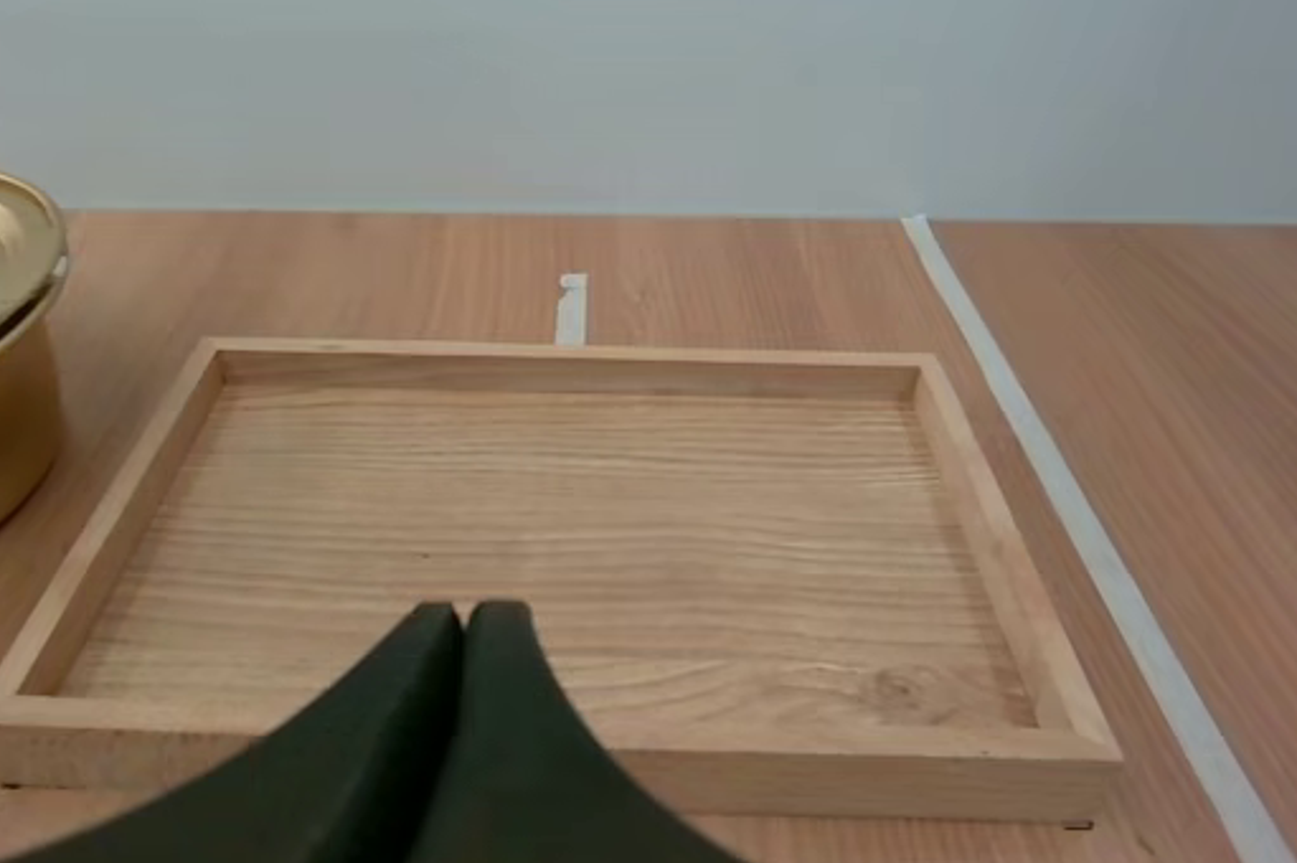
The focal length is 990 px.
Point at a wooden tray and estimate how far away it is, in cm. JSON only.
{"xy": [767, 559], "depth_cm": 28.7}
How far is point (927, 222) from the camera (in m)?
0.47
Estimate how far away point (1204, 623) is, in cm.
27.7
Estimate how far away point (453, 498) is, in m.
0.31
